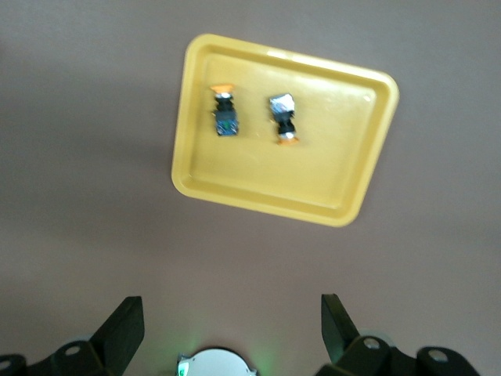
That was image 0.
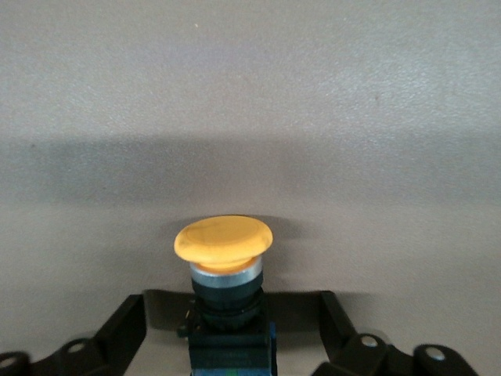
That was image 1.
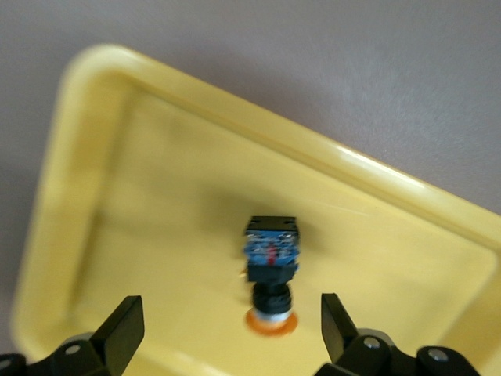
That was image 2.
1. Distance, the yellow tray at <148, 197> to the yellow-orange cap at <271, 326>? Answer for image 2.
12.9 cm
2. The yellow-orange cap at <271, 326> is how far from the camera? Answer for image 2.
20.9 cm
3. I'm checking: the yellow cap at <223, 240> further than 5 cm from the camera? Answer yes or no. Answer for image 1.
Yes
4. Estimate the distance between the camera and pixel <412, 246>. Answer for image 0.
57.5 cm
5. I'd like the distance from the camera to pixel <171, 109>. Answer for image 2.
20.9 cm
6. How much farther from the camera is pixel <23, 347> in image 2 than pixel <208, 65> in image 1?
12.2 cm
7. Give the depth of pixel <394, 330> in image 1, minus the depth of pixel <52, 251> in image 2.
-8.4 cm
